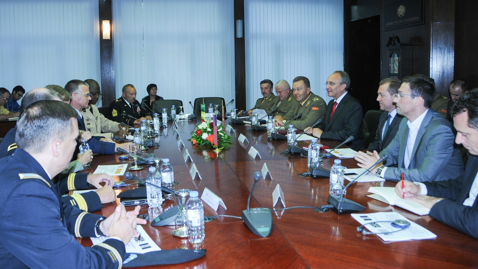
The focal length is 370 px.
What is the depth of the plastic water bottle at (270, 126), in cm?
409.4
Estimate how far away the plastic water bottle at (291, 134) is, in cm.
329.5
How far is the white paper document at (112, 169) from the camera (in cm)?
264.8
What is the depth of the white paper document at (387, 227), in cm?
153.8
